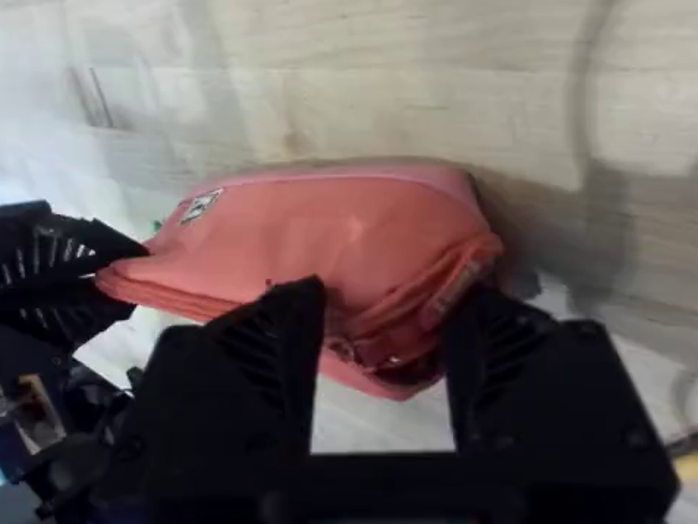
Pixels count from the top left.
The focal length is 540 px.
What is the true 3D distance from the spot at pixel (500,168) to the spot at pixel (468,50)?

5cm

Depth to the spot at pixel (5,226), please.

28cm

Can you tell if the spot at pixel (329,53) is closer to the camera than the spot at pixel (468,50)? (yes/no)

no

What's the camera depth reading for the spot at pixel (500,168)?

22cm

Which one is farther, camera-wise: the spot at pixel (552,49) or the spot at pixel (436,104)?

the spot at pixel (436,104)

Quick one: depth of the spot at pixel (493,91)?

21cm

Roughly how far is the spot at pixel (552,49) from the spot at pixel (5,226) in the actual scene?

27cm

